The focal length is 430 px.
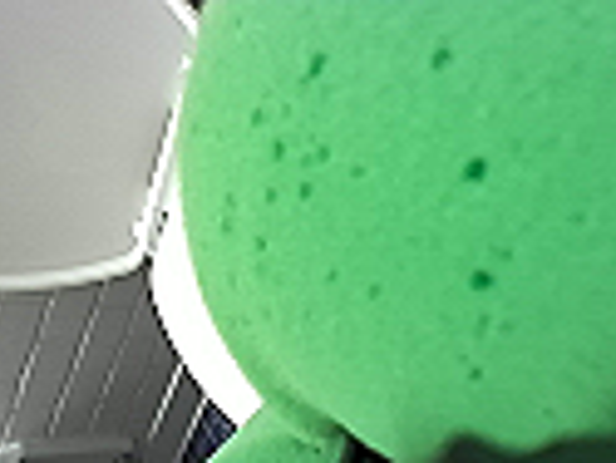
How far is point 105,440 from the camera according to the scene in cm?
96.4

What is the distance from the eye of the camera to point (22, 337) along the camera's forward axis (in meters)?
0.761

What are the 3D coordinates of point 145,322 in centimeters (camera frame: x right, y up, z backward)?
(-33.0, -18.6, -89.0)

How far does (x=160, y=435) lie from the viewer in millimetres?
1054

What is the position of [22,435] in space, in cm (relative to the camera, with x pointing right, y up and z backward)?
(-54.8, -39.3, -84.4)

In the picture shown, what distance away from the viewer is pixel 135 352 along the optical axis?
0.909 m

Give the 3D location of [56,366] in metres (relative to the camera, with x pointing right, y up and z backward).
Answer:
(-0.468, -0.253, -0.820)

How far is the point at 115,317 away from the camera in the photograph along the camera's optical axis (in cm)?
84.8

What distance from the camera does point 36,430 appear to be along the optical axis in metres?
0.858

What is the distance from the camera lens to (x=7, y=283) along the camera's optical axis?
44.2 cm

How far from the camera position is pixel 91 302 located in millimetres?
805

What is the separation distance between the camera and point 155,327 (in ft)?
2.993
